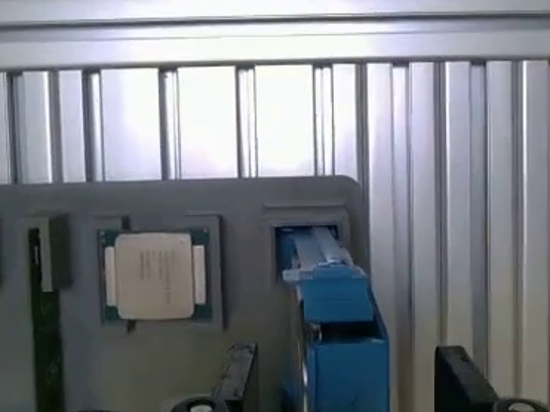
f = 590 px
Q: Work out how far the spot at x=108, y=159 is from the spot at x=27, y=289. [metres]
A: 0.074 m.
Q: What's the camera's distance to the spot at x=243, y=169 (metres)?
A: 0.299 m.
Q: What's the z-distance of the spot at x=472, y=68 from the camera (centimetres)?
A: 29.2 cm.
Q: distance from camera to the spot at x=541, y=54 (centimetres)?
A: 28.7 cm.
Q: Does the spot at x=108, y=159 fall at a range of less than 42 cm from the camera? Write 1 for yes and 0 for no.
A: 1
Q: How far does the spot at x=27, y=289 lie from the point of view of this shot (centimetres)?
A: 27.7 cm.
